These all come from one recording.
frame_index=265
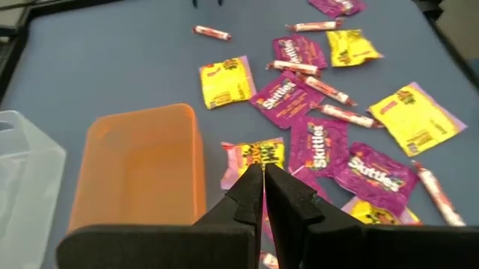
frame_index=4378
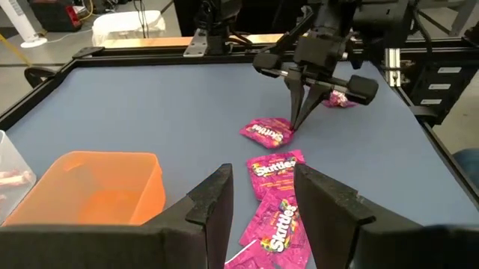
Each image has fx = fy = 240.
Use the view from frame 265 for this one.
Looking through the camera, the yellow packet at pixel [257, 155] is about 11 in away.
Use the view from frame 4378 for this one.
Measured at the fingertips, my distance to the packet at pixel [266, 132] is 11 in.
